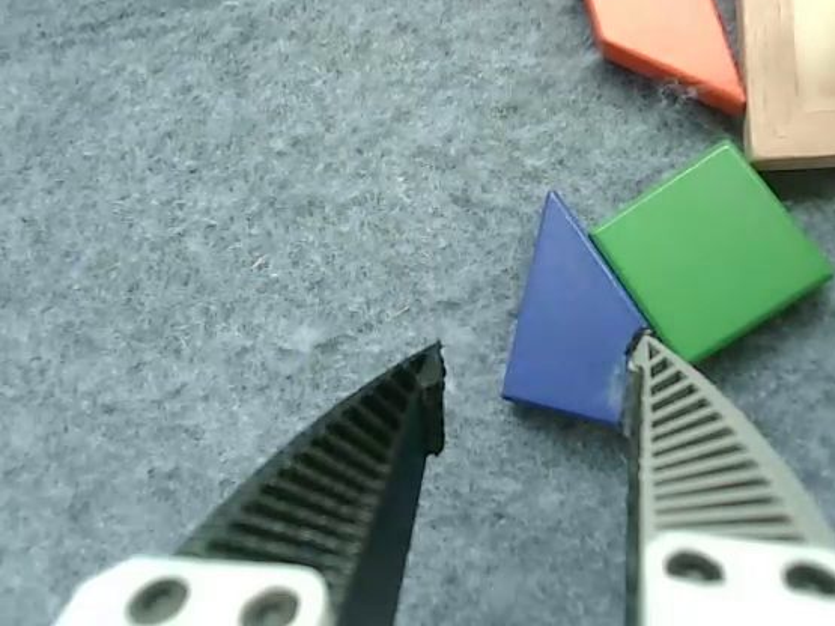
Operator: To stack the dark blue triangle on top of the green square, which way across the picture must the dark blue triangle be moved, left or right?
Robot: Right
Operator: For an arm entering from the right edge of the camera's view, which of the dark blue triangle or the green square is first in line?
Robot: The green square
